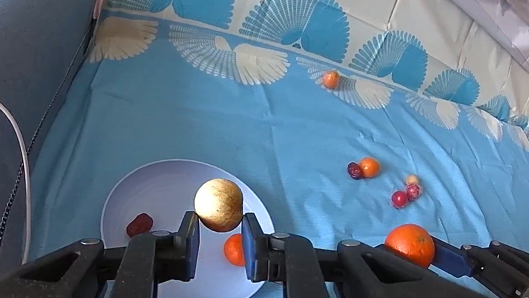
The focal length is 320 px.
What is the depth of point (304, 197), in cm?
45.9
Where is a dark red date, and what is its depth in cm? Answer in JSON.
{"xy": [139, 224], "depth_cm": 34.0}
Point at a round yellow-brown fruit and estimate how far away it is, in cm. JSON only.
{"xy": [219, 204], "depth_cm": 14.4}
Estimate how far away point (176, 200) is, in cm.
39.0
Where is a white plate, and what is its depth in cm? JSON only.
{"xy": [126, 198], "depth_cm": 36.0}
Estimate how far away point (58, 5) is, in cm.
42.2
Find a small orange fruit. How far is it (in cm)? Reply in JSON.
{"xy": [234, 250], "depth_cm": 34.1}
